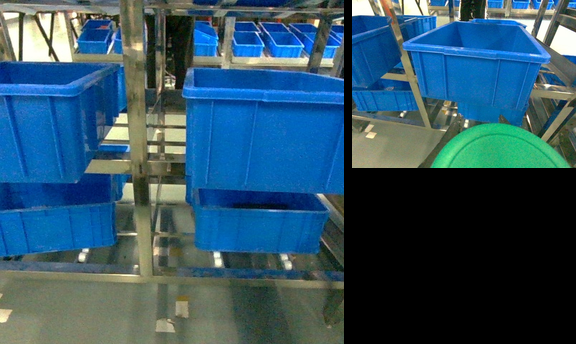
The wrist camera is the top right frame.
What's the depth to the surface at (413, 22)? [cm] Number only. 76.7
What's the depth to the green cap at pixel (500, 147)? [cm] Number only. 6.9
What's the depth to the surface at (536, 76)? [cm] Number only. 33.8
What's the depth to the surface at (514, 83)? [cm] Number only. 34.9
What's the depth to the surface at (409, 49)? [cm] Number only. 34.3
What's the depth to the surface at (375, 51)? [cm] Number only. 49.5
